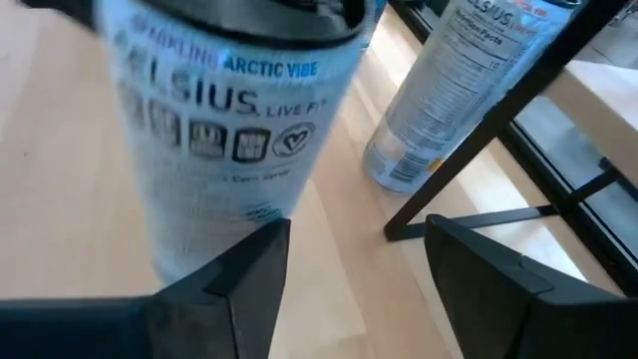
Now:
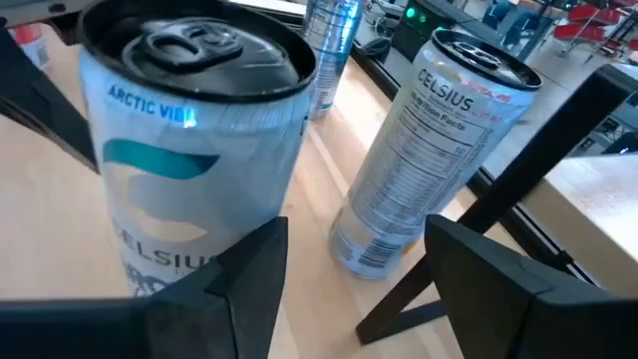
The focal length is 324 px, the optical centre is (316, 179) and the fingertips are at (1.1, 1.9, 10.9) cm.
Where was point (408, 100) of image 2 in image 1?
[451, 18]
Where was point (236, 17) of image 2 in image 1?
out of view
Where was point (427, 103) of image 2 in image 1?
[469, 19]
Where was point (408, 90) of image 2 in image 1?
[453, 10]
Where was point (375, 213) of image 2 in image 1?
[410, 128]
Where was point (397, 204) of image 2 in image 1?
[431, 119]
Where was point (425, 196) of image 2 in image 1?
[457, 111]
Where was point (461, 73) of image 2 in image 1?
out of view
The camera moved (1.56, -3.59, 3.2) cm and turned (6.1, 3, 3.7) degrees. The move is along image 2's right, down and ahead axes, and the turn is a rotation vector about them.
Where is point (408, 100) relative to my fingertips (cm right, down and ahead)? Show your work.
In image 1: (451, 18)
Lens distortion: small
Without the rotation = (451, 18) rotated by (-6.1, -3, -3.7) degrees = (417, 54)
Disparity in y = 54 - 100 = -46 px
Pixels from centre = 54 - 179 = -125 px
Depth = (focal length * move down - pixels from centre * move ahead) / disparity = (324 * (-3.59) - (-125) * 3.2) / (-46) = (-1163.16 - (-400)) / (-46) = -763.16 / (-46) = 16.6 cm
Right of the camera = (x - centre x) * depth / focal length = (408 - 316) * 16.6 / 324 = 4.7 cm
Down from the camera = (y - centre y) * depth / focal length = (100 - 179) * 16.6 / 324 = -4.0 cm
From the fingertips = (right, down, depth) - fingertips = (4.7, -4.0, 16.6) - (1.1, 1.9, 10.9) = (3.6, -5.9, 5.7) cm
Between the fingers? no
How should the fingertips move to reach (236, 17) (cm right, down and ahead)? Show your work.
In image 1: out of view, so can't triangulate
Depth by eye: about 9.8 cm
Right of the camera = (x - centre x) * depth / focal length = (236 - 316) * 9.8 / 324 = -2.4 cm
Down from the camera = (y - centre y) * depth / focal length = (17 - 179) * 9.8 / 324 = -4.9 cm
From the fingertips = (right, down, depth) - fingertips = (-2.4, -4.9, 9.8) - (1.1, 1.9, 10.9) = (-3.5, -6.8, -1.1) cm
Between the fingers? no
